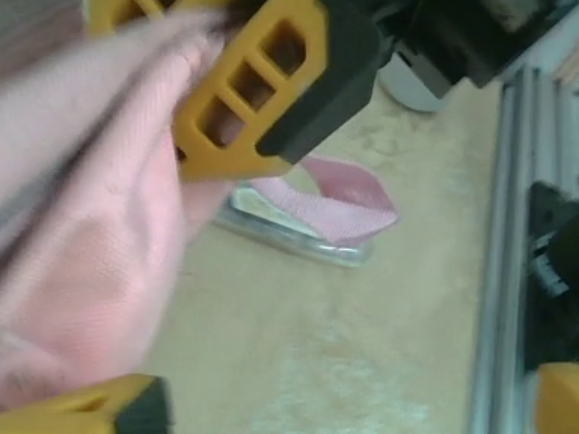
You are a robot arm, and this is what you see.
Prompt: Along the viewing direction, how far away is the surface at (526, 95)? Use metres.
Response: The depth is 0.639 m.

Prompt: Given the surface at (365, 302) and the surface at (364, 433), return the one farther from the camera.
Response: The surface at (365, 302) lies farther out.

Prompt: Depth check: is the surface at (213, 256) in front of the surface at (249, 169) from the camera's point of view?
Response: No

